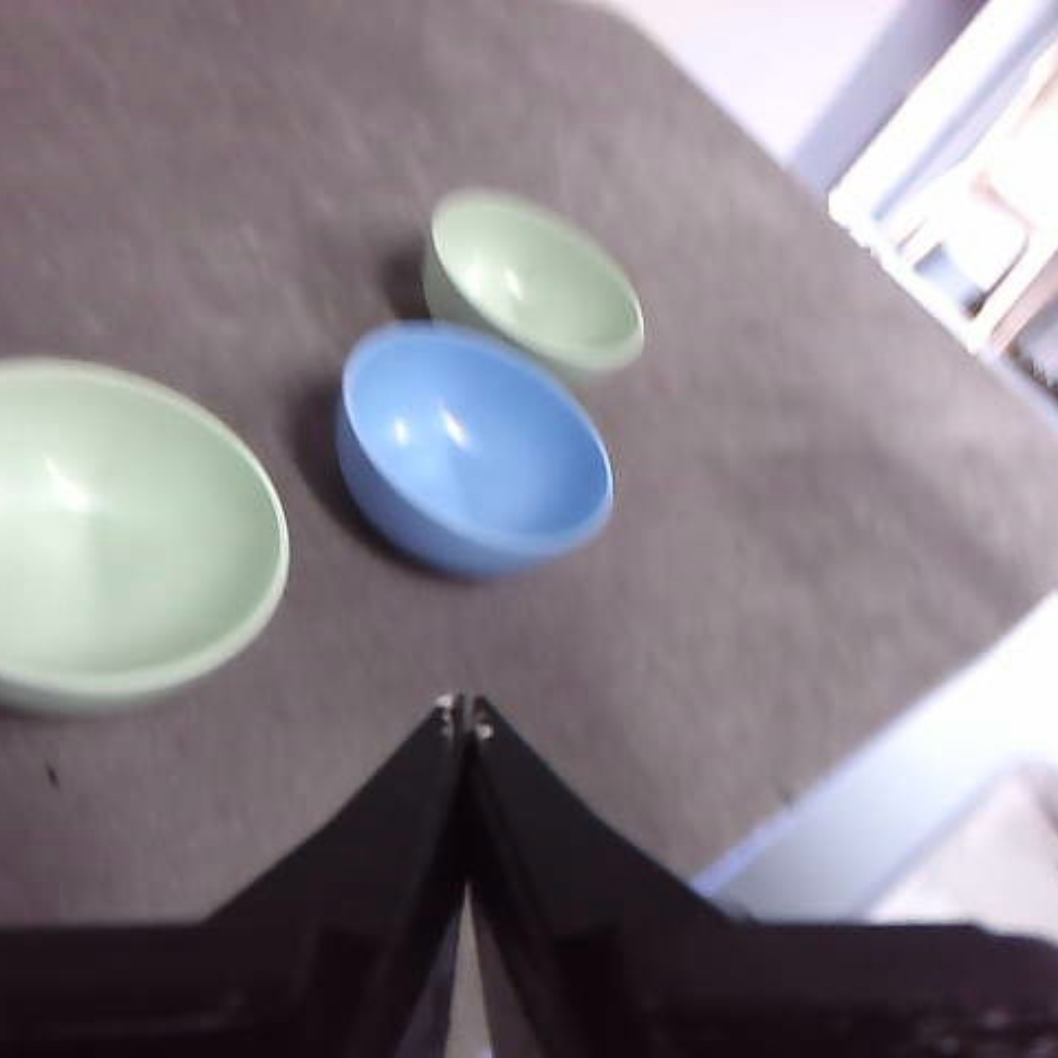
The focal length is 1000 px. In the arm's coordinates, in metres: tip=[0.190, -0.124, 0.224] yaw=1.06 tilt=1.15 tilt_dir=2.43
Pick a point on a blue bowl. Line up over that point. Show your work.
Blue bowl: pixel (474, 448)
Where the gripper would land: below the image
Error right in the image ~ 0.104 m
Error up in the image ~ 0.320 m
Image right, in the arm's axes = (cos(yaw), sin(yaw)) = (cos(1.06), sin(1.06)) = (0.489, 0.872)
Image up, in the arm's axes = (-sin(yaw), cos(yaw)) = (-0.872, 0.489)
Move = error right * image right + error up * image up = 0.104 * (0.489, 0.872) + 0.320 * (-0.872, 0.489) = (-0.228, 0.247) m
New position = tip + move = (0.190, -0.124) + (-0.228, 0.247) = (-0.038, 0.123) m
Length of the move = sqrt((-0.228)**2 + 0.247**2) = 0.336 m
Lined up before the move (within 0.02 m)? 0.336 >= 0.02, so no
